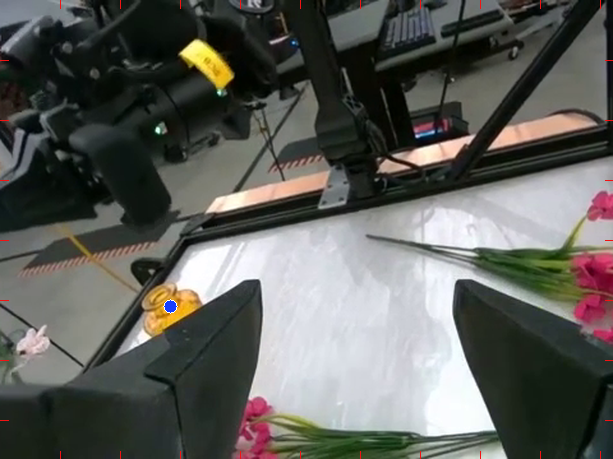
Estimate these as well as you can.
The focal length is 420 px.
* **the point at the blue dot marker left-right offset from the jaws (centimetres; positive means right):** -19.5
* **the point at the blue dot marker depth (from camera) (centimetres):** 50.2
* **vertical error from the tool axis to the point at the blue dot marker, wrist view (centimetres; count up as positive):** -20.0
